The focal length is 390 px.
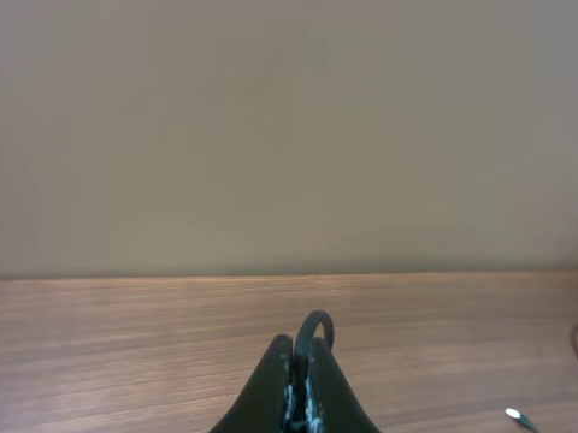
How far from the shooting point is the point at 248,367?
0.470 meters

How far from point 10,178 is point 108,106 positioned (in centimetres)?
14.6

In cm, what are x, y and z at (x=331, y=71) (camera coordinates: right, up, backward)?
(4.6, 15.6, -41.9)

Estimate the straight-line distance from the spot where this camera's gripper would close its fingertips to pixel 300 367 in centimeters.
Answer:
1.4

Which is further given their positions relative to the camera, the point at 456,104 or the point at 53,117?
the point at 456,104

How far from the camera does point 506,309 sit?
24.00 inches

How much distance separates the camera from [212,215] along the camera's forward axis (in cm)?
52.0

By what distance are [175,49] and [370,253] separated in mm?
404

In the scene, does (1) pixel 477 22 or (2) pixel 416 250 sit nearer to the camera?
(1) pixel 477 22

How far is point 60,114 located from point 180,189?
14.6 cm

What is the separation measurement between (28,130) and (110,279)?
22.1 centimetres

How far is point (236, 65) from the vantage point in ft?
1.314

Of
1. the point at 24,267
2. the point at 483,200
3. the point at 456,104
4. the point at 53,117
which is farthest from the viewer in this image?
the point at 483,200

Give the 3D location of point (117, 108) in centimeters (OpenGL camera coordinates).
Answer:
(-17.8, 11.2, -41.0)

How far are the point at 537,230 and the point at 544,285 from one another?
10.3 centimetres

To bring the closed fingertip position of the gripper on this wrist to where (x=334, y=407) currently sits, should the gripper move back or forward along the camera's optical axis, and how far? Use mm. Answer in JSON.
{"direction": "back", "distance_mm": 35}

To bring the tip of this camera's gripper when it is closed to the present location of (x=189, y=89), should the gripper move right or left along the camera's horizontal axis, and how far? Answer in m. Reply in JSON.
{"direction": "left", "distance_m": 0.105}

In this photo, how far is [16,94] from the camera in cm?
38.5

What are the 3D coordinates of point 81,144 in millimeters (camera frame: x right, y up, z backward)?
(-224, 77, -428)

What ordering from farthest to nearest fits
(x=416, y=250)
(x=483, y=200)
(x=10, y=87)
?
(x=416, y=250) > (x=483, y=200) > (x=10, y=87)

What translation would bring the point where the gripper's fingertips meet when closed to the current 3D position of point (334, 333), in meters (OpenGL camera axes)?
(0.058, -0.124, -0.427)

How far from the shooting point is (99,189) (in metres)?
0.466

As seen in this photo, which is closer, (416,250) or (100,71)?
(100,71)

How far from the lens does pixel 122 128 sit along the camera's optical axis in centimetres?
42.4

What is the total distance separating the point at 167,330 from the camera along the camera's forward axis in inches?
19.37

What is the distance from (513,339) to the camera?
563 mm

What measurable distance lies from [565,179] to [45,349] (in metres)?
0.750
